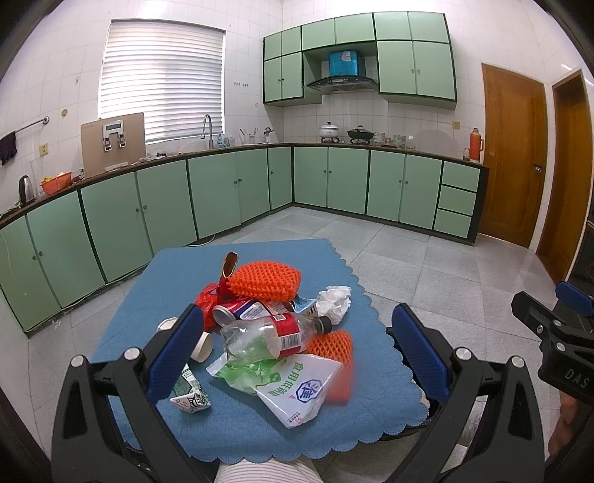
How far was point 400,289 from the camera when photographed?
1282 millimetres

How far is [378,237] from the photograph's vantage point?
1.96m

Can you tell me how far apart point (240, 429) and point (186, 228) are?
1727mm

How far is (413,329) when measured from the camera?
8.7 cm

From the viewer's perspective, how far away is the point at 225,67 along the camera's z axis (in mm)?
1950

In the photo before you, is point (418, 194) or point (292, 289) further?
point (418, 194)

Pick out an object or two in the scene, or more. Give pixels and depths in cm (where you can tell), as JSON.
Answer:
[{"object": "bottle", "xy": [273, 333], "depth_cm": 27.5}, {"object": "orange net", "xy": [266, 279]}, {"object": "blue table", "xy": [178, 268], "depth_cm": 56.3}, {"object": "bag", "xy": [301, 390], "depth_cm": 24.6}]

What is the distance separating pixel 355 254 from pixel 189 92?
2237 mm

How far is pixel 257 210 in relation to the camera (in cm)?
230.1

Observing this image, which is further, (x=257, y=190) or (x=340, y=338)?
(x=257, y=190)

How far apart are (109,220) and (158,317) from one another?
1246 millimetres

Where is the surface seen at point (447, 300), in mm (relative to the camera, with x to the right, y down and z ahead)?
(899, 341, 1137)

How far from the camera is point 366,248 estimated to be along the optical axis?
5.839 ft

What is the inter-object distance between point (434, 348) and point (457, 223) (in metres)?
2.25

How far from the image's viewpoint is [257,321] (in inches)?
11.22

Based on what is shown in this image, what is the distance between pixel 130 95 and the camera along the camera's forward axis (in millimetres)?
1261

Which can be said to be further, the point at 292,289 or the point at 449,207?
the point at 449,207

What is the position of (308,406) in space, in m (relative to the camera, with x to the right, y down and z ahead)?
(0.011, 0.194, 0.223)
